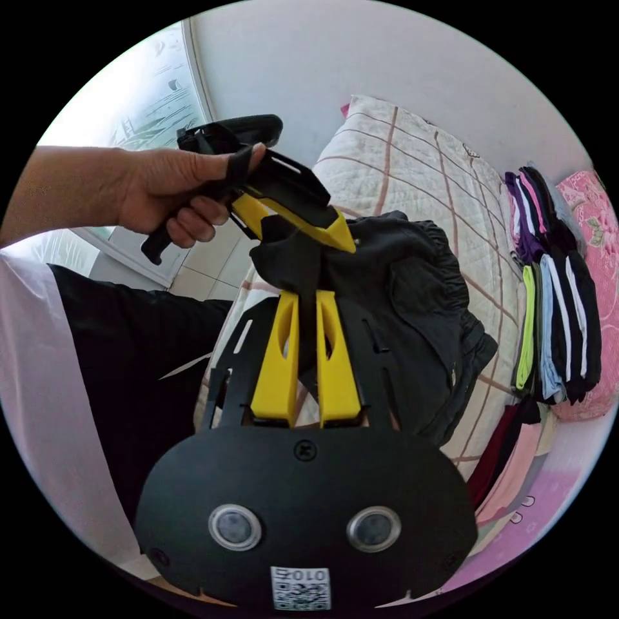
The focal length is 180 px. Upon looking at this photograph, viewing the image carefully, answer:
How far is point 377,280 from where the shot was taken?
0.24 metres

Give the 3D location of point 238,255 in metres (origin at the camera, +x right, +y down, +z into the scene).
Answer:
(-0.545, -0.458, 1.257)

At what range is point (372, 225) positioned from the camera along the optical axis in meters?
0.23

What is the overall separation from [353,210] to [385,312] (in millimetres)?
205

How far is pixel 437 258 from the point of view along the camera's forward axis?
0.24 metres

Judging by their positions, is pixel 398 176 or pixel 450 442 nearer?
pixel 450 442

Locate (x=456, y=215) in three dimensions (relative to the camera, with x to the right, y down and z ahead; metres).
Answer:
(0.410, -0.283, 0.356)

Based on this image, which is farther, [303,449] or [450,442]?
[450,442]

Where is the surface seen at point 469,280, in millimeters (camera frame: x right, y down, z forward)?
(378, -85, 323)

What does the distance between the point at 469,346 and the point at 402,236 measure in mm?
222

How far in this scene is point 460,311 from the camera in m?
0.25

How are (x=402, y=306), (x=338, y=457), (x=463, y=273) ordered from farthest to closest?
1. (x=463, y=273)
2. (x=402, y=306)
3. (x=338, y=457)

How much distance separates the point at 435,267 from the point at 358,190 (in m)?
0.23

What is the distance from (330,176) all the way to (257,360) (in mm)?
433

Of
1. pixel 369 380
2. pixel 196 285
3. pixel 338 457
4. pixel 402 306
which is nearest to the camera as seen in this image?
pixel 338 457

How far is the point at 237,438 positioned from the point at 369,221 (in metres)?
0.28

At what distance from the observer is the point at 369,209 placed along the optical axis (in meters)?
0.30

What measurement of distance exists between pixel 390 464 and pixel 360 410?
2.5 centimetres

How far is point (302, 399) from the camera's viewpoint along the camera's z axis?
237mm

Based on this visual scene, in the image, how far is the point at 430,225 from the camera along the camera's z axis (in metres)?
0.24

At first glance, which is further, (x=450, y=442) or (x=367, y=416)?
(x=450, y=442)

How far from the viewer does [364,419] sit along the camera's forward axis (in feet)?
0.20

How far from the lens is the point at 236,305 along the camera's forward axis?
284mm
